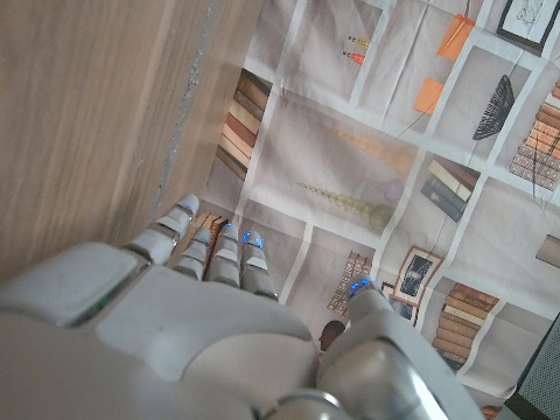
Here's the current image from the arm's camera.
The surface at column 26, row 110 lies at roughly 3 inches from the camera.
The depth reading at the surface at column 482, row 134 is 21 inches.
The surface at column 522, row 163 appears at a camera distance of 22 inches.
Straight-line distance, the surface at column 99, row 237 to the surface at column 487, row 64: 26 inches.
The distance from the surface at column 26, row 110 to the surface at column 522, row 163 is 29 inches.
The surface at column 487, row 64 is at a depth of 20 inches.
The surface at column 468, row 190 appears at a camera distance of 22 inches.
